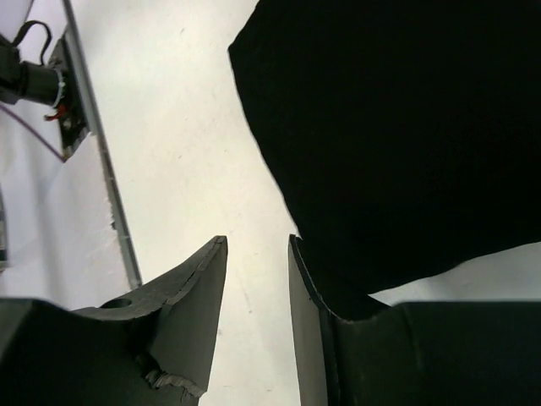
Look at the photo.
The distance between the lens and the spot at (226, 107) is 0.325 m.
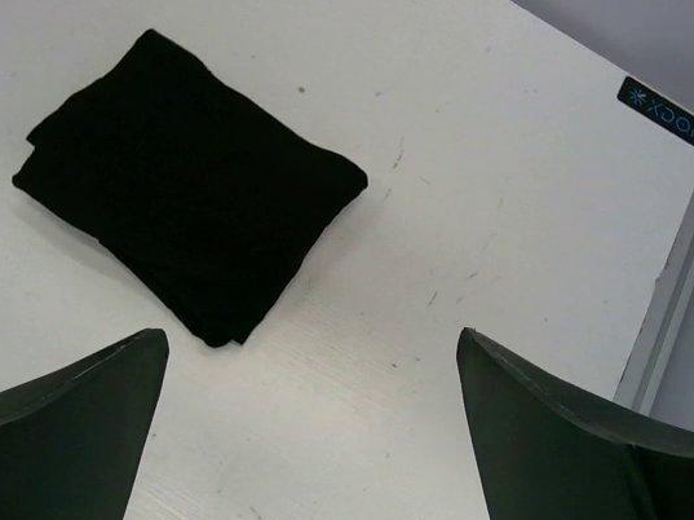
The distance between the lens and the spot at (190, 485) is 0.382 m.
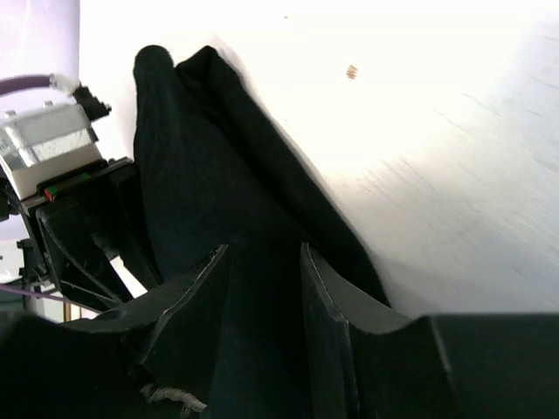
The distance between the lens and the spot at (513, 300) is 0.097 m.
